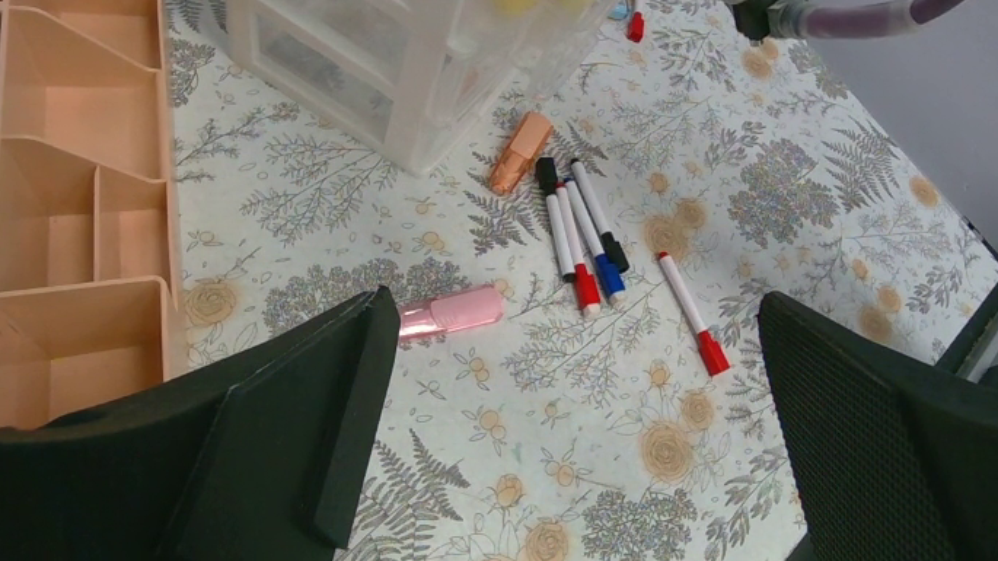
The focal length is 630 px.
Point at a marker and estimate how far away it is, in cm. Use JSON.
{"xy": [710, 350], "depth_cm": 48.1}
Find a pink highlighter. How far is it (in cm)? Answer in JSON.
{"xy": [462, 311], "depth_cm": 41.6}
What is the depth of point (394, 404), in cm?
38.4
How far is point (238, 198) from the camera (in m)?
0.41
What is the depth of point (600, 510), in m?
0.40
